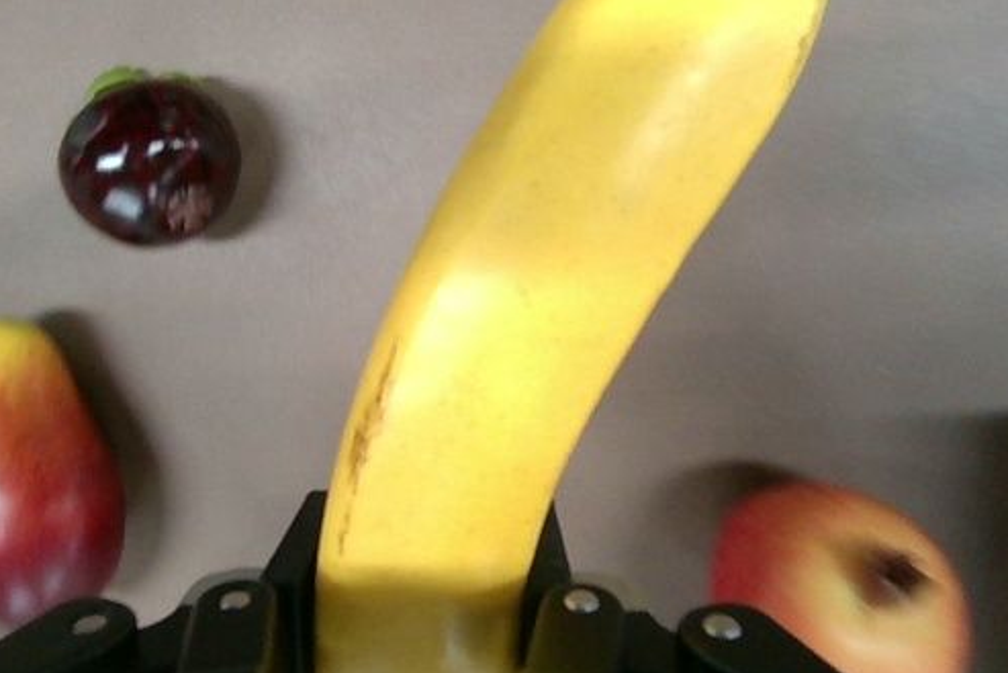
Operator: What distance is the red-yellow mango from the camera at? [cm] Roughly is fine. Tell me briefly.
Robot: Estimated at 28 centimetres.
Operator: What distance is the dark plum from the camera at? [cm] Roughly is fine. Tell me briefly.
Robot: Estimated at 26 centimetres.
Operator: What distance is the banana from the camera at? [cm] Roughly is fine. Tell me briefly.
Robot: Estimated at 10 centimetres.
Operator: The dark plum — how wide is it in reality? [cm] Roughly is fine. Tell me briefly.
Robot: About 6 centimetres, judging by the image.
